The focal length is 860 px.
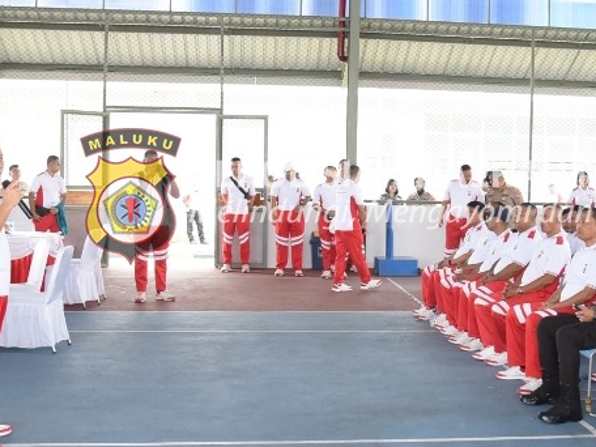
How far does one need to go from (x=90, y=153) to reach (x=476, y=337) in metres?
7.96

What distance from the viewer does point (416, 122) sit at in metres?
14.4

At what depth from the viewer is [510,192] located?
11.0m

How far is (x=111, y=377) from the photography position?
670cm

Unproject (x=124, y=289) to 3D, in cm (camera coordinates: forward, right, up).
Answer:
(1171, -223, -86)

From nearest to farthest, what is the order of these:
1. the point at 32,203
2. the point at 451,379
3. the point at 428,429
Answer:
the point at 428,429 → the point at 451,379 → the point at 32,203

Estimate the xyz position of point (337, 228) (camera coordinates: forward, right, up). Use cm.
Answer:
(1191, 57, -6)

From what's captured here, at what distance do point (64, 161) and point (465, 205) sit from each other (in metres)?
6.21

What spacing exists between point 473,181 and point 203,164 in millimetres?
4324

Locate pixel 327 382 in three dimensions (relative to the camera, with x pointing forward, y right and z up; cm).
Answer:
(642, 23, -117)

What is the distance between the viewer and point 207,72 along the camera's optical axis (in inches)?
573

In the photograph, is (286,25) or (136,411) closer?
(136,411)

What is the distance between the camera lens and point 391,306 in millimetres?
10288

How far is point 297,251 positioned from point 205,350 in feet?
21.5

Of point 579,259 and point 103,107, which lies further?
point 103,107

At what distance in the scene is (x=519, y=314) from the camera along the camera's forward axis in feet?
20.9

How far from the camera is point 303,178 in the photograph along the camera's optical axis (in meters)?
13.9

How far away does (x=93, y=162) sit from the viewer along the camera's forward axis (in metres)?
13.7

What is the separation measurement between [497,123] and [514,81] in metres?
1.24

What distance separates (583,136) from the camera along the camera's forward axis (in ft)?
46.9

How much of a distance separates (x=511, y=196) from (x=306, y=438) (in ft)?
20.8

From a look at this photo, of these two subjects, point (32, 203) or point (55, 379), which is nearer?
point (55, 379)

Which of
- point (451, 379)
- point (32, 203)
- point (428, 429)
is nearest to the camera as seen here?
point (428, 429)
